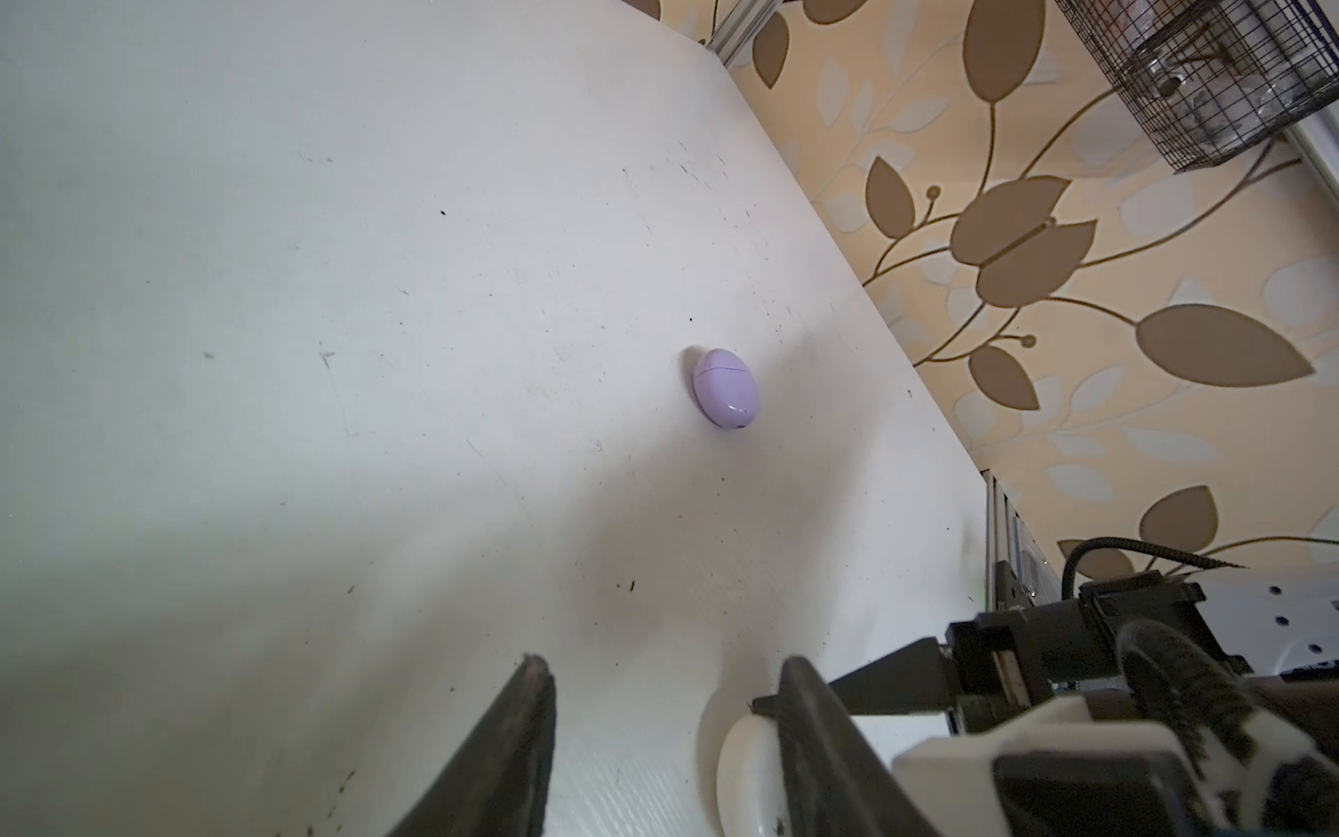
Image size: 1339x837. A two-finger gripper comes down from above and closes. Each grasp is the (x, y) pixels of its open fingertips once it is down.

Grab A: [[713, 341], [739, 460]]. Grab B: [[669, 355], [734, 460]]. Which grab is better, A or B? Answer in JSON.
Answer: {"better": "A", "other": "slips"}

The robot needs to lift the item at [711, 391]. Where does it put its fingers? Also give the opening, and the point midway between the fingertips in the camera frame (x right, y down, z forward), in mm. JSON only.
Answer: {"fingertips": [[688, 346], [750, 444]], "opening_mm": 70, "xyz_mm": [32, -13, 296]}

